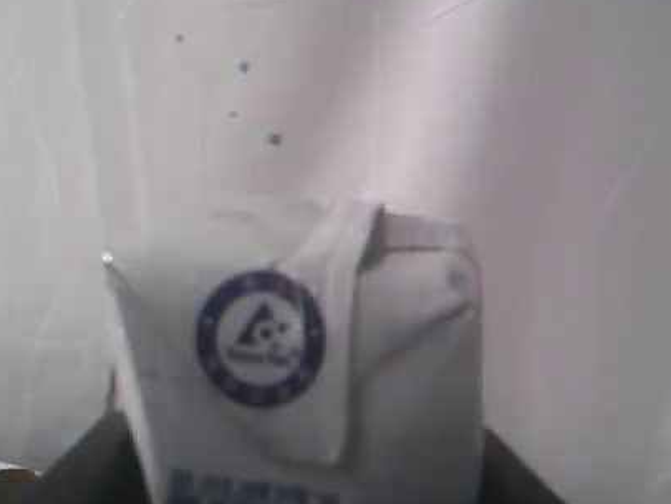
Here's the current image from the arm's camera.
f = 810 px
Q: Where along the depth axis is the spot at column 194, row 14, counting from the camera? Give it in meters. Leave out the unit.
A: 0.626
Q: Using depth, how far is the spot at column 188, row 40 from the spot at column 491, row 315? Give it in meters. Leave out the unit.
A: 0.320
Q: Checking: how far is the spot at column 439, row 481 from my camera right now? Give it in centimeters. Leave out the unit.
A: 9.2
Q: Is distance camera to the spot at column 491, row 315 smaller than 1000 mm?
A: yes
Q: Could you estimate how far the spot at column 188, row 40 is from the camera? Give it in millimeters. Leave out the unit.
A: 636
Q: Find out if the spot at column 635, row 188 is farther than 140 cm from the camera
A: no
